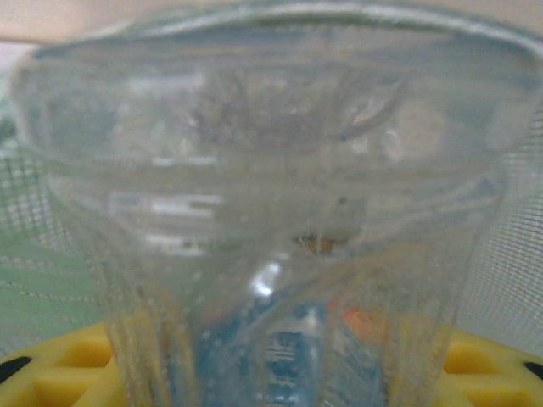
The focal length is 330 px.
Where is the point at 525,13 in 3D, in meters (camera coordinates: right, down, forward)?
(0.251, -0.187, 0.325)

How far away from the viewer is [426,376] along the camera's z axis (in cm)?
6.2

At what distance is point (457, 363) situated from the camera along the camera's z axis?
0.235ft

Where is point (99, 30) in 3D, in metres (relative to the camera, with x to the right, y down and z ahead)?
(-0.208, -0.211, 0.404)

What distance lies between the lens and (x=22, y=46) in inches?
16.99

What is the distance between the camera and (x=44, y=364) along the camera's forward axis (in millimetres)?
62

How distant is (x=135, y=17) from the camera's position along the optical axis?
378 millimetres

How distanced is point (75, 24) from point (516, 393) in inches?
19.85

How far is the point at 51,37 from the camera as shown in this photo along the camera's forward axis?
42.2 cm

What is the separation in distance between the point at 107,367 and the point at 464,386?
64 mm

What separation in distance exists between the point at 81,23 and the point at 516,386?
49.8 centimetres

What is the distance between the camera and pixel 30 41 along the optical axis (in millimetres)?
432

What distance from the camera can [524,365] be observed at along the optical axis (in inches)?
2.43

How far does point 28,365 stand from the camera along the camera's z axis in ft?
0.201

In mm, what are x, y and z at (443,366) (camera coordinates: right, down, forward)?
(36, 34, 68)
